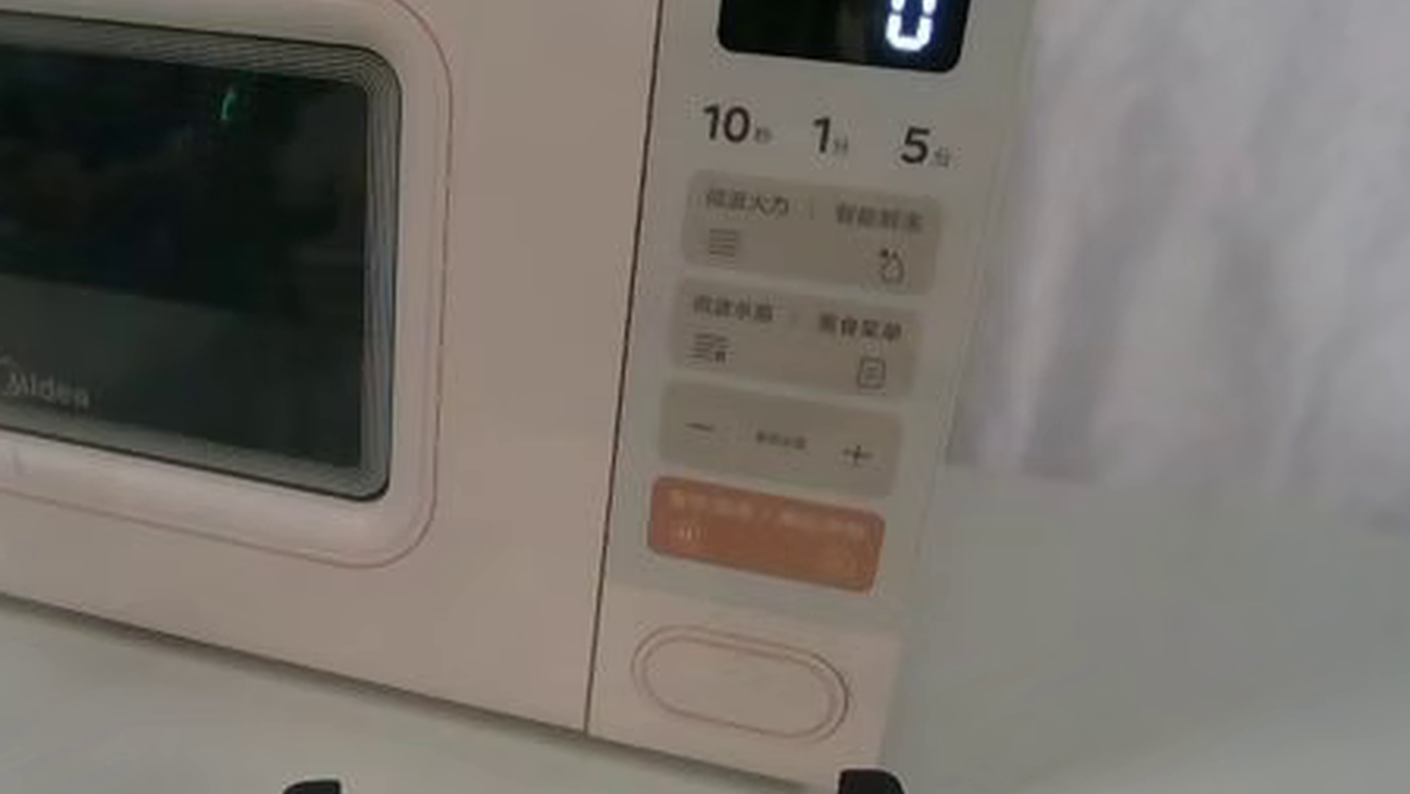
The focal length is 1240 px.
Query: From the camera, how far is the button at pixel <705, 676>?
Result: 33.5 cm
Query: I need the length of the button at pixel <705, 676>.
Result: 5.7 cm
